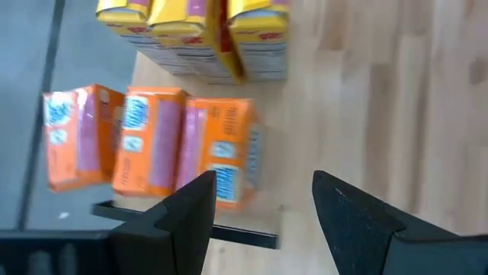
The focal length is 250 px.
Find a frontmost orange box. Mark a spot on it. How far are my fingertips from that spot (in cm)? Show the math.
Where the fingertips would meet: pixel (268, 182), depth ≈ 11.0 cm
Frontmost orange box: pixel (155, 104), depth ≈ 16.2 cm
Forward = object depth - fingertip depth = 16.2 - 11.0 = 5.2 cm
Right of the fingertips ≈ -7.0 cm
Down from the fingertips ≈ -4.2 cm
Distance = sqrt(forward^2 + right^2 + down^2) = sqrt(5.2^2 + (-7.0)^2 + (-4.2)^2) = 9.7 cm
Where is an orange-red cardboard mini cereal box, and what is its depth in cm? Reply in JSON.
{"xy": [223, 131], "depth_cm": 15.7}
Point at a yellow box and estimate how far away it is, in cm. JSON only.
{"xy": [187, 22], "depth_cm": 16.6}
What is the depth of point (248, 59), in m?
0.21
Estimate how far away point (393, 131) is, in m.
0.39
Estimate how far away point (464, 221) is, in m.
0.36
